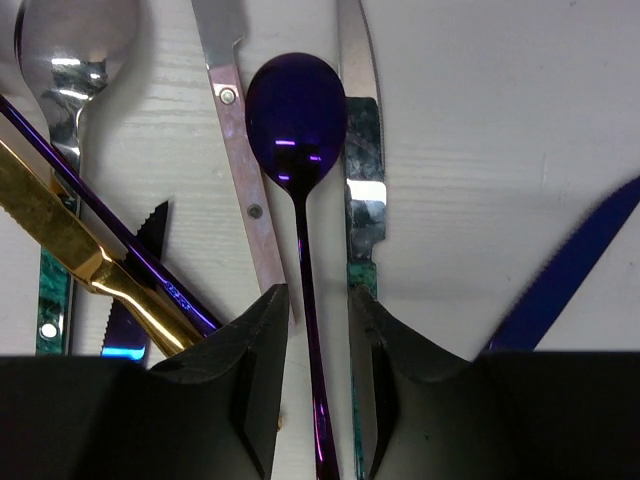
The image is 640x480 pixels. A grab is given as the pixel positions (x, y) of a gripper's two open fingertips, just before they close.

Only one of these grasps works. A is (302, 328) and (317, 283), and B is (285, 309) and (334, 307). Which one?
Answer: B

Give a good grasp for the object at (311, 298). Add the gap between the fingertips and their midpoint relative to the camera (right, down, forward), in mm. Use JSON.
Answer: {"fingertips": [[275, 312], [346, 294]], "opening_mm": 32, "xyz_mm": [-3, 28, 173]}

